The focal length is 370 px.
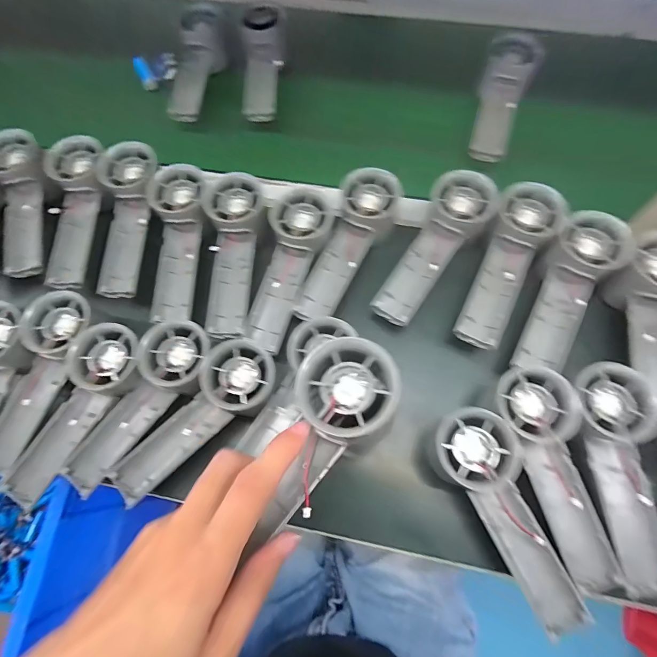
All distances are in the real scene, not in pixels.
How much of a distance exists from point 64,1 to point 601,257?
97.9cm

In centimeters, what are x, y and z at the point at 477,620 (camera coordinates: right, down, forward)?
(41.7, 81.6, 104.4)

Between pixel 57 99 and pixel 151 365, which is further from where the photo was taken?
pixel 57 99

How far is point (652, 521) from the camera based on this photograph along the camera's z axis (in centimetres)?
27.3

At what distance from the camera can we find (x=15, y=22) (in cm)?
60.6

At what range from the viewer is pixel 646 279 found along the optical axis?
0.312 m

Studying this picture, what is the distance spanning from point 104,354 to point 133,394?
0.042 meters

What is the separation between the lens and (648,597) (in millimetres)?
258

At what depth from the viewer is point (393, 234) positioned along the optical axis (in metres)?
0.387

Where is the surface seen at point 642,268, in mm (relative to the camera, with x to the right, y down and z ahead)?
(268, -51, 320)

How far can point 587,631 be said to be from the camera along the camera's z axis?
90.9cm

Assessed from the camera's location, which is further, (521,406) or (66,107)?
(66,107)

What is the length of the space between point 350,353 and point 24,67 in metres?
0.809

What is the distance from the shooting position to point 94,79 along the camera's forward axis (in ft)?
2.607

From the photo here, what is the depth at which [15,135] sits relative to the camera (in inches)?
15.74

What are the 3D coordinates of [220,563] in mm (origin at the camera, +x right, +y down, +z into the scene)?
(-48, 105, 167)

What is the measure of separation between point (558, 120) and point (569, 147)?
0.116 feet

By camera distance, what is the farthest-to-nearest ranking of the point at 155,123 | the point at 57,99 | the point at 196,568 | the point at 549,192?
the point at 155,123 > the point at 57,99 > the point at 549,192 > the point at 196,568

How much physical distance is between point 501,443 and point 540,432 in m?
0.031

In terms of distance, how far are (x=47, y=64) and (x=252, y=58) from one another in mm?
492

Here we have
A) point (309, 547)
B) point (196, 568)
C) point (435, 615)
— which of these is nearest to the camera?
point (196, 568)

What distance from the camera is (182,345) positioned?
0.320 meters

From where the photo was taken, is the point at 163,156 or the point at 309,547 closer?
the point at 309,547
